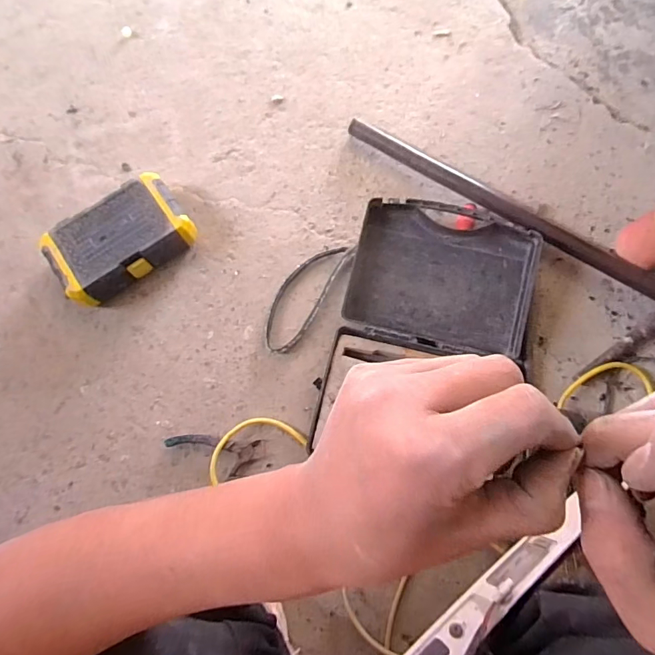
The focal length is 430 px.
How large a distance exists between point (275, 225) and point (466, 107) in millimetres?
479

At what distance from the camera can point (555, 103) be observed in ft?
2.850

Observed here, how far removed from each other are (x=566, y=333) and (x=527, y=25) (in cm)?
72.9

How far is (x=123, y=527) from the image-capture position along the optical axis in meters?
0.222

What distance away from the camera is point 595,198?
2.644 ft

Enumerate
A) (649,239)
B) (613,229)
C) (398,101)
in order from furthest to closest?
1. (398,101)
2. (613,229)
3. (649,239)

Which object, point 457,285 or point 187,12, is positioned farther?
point 187,12

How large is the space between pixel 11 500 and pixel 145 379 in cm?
27.9

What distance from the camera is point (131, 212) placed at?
749 millimetres

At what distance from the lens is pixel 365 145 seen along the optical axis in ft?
2.789

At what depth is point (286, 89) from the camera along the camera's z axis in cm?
88.8

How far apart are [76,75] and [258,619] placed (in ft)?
3.547

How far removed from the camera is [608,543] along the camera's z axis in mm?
158

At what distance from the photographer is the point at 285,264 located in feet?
2.541

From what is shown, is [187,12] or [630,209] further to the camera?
[187,12]

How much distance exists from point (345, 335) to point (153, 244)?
36.7 cm

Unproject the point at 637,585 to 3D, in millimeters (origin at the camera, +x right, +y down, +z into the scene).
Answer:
(110, 91, 152)

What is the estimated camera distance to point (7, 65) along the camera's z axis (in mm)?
944

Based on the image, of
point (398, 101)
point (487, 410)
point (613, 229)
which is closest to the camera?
point (487, 410)

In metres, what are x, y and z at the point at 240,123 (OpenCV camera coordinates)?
(-0.180, -0.424, 0.869)

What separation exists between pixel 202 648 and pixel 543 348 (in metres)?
0.652

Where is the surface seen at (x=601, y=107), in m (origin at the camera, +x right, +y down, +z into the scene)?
(0.575, -0.462, 0.872)

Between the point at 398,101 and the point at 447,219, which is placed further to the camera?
the point at 398,101
